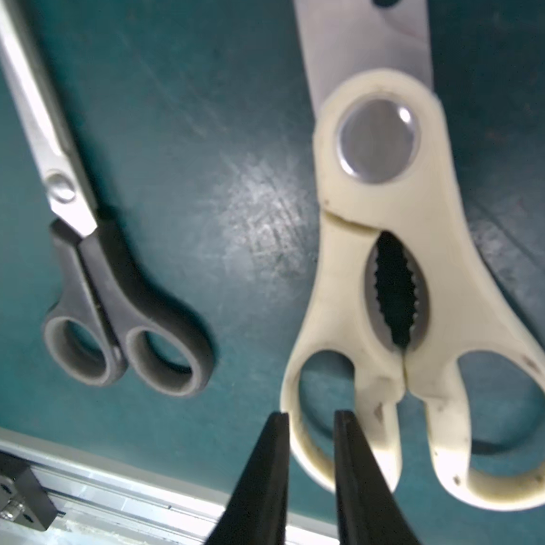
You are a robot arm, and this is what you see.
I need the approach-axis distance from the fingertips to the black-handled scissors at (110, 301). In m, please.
0.022

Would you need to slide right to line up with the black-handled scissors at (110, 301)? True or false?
False.

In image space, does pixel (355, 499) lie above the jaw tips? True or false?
False.

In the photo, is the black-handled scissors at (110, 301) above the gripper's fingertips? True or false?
True.

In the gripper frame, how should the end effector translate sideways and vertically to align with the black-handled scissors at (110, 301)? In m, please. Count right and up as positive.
[-0.065, 0.030]

